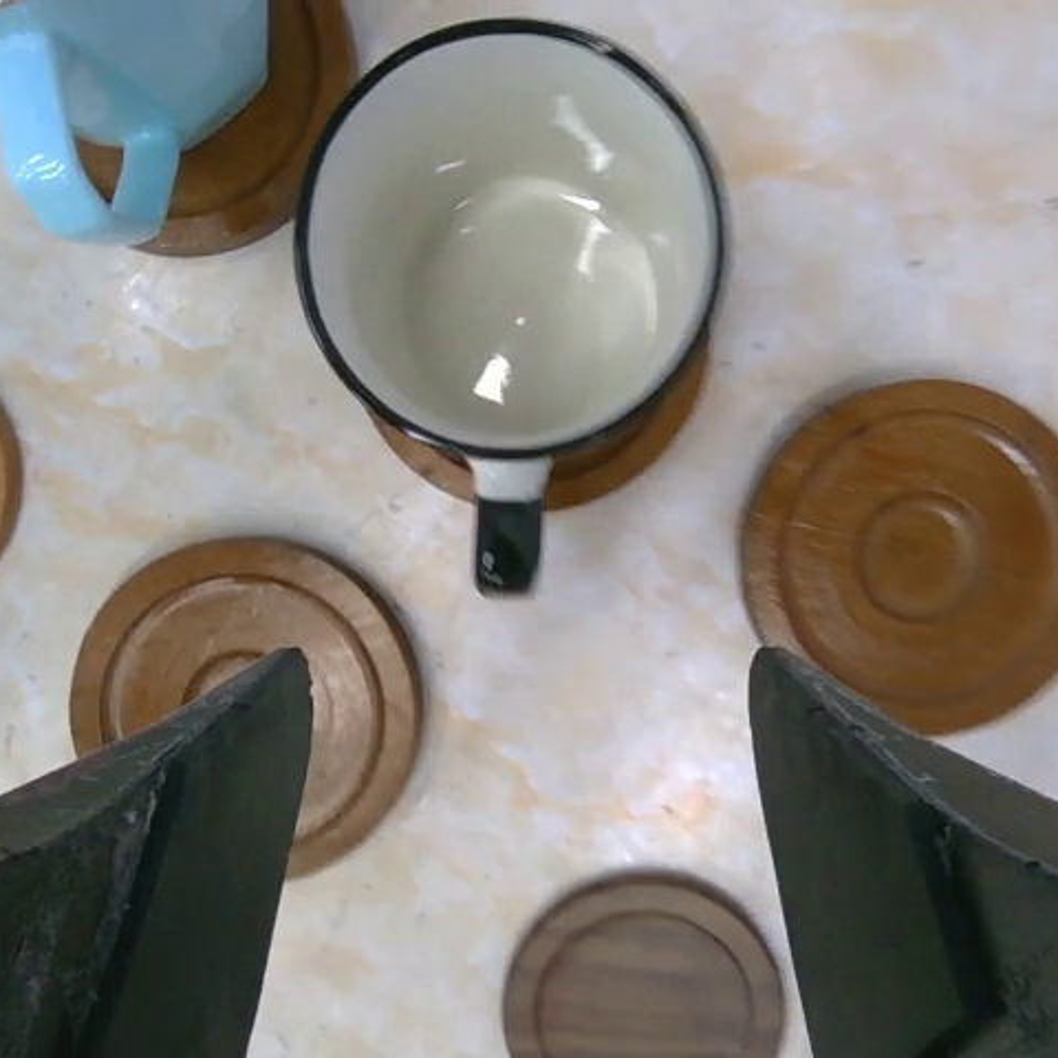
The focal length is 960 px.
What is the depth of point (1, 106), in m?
0.19
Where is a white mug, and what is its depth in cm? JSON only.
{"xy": [512, 199], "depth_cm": 22.5}
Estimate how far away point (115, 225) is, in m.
0.21
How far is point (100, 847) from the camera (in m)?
0.08
